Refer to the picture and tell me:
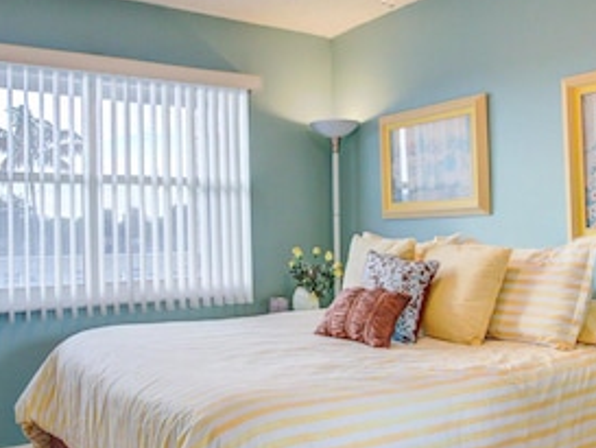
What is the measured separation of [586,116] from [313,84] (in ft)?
6.73

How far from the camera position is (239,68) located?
14.0 feet

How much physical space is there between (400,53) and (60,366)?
2.84 m

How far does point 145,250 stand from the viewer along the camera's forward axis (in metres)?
3.77

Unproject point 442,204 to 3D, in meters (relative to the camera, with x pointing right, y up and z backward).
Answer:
(0.85, 0.12, -3.80)

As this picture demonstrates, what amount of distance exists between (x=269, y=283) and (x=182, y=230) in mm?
773

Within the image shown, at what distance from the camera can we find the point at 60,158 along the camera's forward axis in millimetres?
3479

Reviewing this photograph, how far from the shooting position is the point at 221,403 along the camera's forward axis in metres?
1.62

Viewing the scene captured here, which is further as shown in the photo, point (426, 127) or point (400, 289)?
point (426, 127)

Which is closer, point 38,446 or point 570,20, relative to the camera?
point 38,446

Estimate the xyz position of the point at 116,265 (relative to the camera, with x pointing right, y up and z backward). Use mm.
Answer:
(-1093, -248, -3671)

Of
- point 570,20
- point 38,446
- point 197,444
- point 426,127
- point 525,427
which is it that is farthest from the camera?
point 426,127

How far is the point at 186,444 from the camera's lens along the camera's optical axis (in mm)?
1519

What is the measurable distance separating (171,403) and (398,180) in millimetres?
2723

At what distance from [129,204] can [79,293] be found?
1.98ft

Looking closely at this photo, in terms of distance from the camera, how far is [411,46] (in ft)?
13.3

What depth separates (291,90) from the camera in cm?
450

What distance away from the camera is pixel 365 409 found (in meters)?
1.72

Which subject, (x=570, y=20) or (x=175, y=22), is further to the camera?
(x=175, y=22)

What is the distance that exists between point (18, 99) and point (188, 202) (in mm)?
1171

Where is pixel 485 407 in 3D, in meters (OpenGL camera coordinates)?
(0.56, -0.55, -1.92)

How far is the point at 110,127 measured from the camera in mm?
3661

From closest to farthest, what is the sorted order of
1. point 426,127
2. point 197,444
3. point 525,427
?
1. point 197,444
2. point 525,427
3. point 426,127
